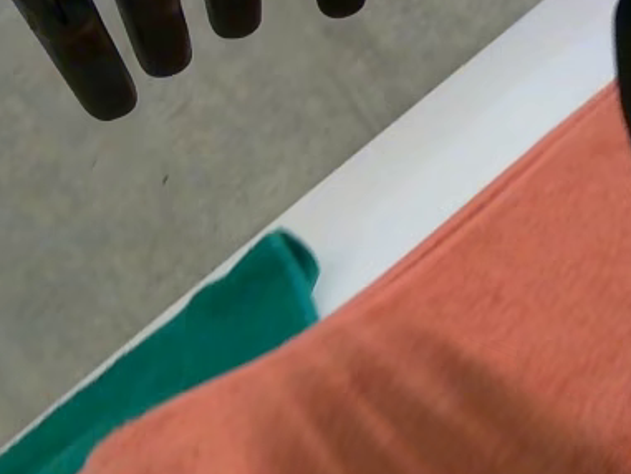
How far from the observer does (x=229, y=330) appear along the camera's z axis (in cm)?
41.7

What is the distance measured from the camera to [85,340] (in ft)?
1.993

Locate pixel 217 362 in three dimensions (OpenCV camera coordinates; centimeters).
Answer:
(-6.0, 7.8, 40.5)

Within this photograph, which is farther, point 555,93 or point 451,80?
point 451,80

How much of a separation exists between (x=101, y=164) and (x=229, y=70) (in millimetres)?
138

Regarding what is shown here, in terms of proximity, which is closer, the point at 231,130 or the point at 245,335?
the point at 245,335

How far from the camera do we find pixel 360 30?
62.2 centimetres

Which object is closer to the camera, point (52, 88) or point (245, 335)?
point (245, 335)

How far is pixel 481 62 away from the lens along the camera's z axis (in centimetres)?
62.7

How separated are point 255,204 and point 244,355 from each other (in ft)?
0.845

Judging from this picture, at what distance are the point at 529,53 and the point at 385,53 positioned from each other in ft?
0.462

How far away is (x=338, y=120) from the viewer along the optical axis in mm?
637

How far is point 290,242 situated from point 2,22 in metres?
0.300

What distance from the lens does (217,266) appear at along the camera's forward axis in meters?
0.632

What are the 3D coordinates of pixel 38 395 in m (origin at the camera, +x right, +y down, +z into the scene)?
(-0.252, 0.145, 0.603)

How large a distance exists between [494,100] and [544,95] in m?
0.055

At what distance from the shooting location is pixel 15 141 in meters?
0.548

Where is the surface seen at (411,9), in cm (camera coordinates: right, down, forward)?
(9.4, -22.1, 63.4)

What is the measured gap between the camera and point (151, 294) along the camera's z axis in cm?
61.8

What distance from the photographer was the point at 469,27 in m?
0.658

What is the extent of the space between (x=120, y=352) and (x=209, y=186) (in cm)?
17.6
